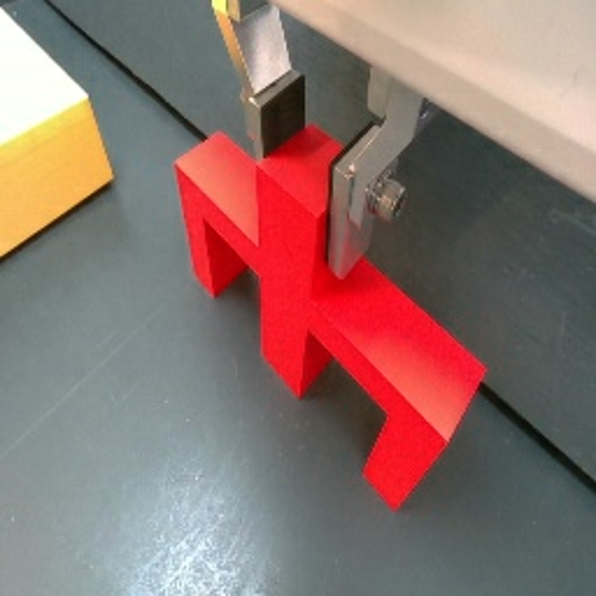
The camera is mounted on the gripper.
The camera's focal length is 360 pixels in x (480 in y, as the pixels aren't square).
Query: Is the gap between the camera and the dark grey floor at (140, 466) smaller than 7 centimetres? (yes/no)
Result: No
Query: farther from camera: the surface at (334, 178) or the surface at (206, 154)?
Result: The surface at (206, 154)
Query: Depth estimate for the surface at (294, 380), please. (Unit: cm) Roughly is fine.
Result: ~19 centimetres
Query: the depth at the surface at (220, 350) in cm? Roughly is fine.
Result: ~21 centimetres
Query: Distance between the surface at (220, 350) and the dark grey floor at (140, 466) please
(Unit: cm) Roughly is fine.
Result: ~6 centimetres
